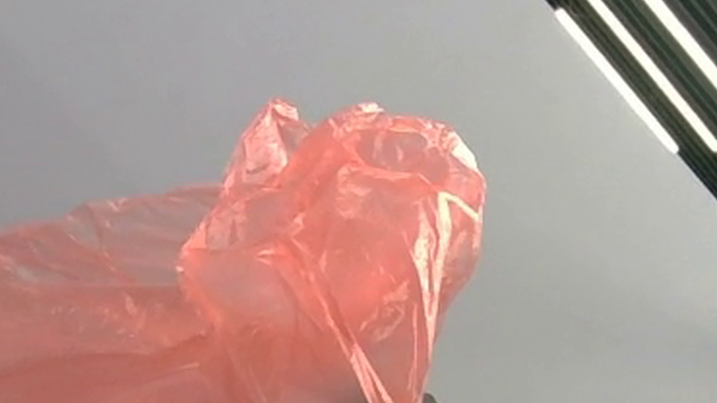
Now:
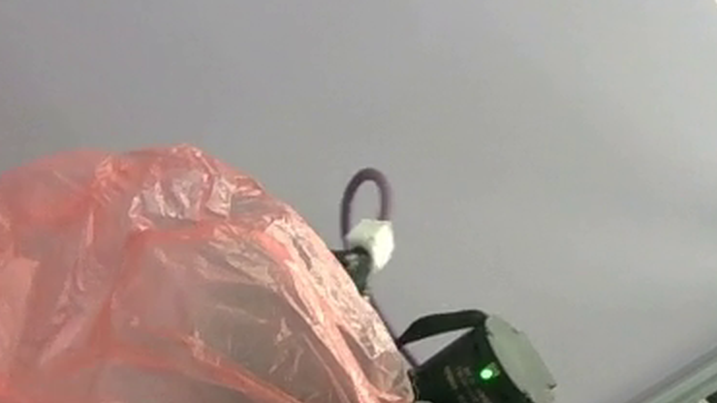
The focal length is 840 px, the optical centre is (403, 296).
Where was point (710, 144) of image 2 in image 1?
[690, 284]
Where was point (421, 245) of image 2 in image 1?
out of view
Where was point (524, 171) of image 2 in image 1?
[512, 338]
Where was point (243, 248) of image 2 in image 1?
moved
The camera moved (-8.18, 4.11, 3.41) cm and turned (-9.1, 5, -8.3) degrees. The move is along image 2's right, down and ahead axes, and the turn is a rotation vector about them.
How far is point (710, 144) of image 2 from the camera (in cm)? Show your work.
In image 1: (690, 284)
Lens distortion: small
With the camera's turn undone = (690, 284) rotated by (9.1, -5, 8.3) degrees = (621, 188)
Shift in x = 621 - 710 = -89 px
Pixels from centre = 621 - 403 = 218 px
Depth = (focal length * move right - pixels from centre * move ahead) / shift = (840 * (-8.18) - 218 * 3.41) / (-89) = (-6871.2 - 743.38) / (-89) = -7614.58 / (-89) = 85.6 cm
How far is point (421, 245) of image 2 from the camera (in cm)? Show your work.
In image 1: out of view, so can't triangulate
Depth by eye: about 86.6 cm
